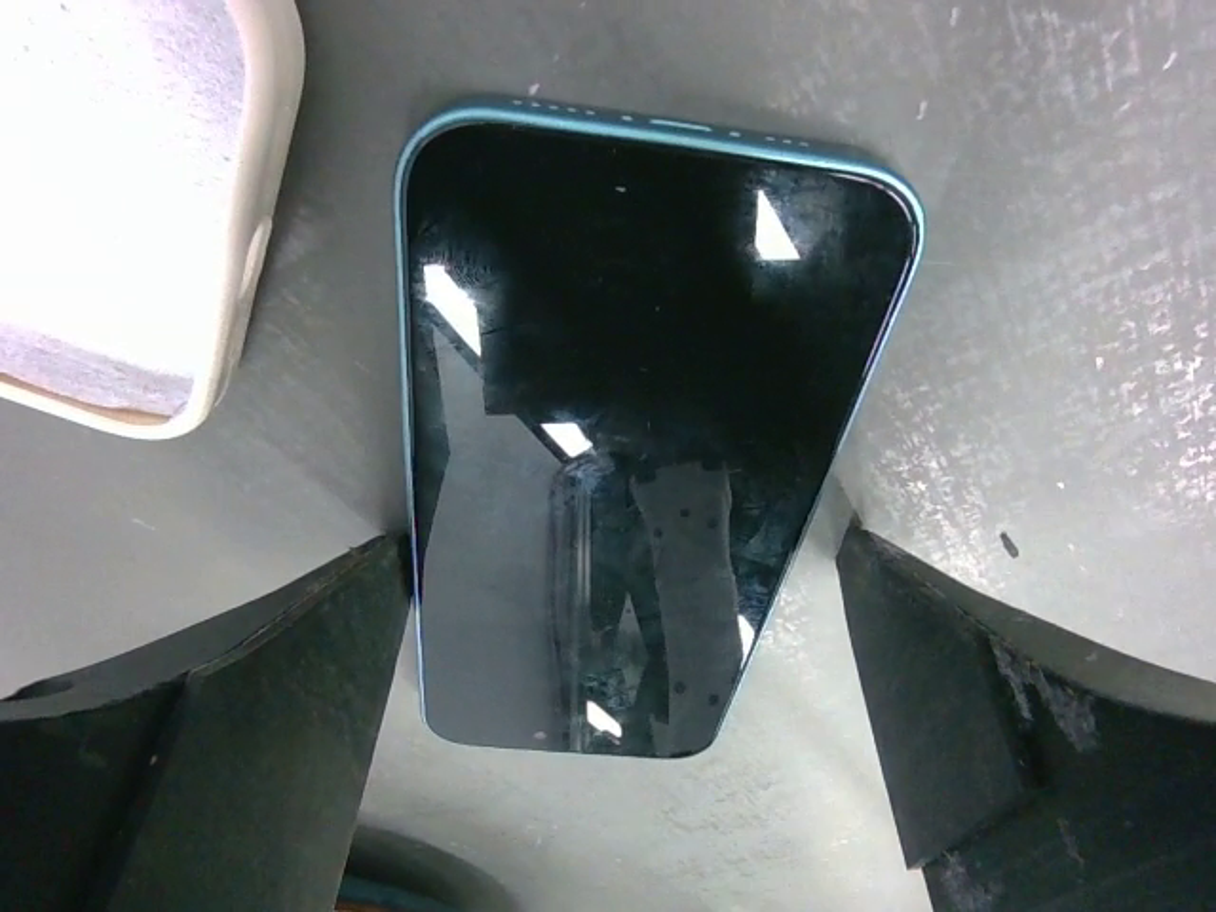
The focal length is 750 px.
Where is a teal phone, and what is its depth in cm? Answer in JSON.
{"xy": [652, 303], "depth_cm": 10.6}
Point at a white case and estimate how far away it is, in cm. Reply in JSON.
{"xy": [221, 61], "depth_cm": 8.7}
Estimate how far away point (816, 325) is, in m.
0.109
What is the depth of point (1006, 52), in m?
0.090
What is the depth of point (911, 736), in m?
0.112
